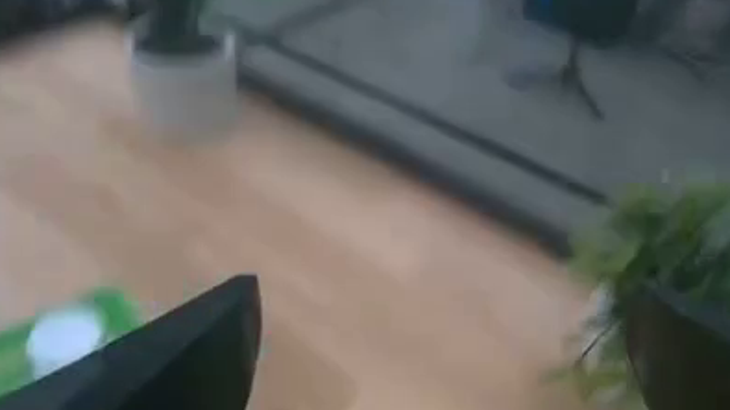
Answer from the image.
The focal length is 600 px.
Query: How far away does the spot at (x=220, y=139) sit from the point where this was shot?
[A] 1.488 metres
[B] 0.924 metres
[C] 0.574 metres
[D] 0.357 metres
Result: [C]
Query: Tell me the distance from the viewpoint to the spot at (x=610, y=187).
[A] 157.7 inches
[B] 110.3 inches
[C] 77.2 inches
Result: [C]
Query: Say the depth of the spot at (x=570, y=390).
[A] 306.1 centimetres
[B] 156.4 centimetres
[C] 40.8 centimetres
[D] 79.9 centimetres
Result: [C]
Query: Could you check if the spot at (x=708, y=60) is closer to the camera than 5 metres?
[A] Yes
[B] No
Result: [A]
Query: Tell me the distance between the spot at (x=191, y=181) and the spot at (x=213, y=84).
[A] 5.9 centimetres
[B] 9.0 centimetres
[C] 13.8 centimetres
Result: [B]
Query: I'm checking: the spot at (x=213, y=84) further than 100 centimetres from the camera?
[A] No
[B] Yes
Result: [A]
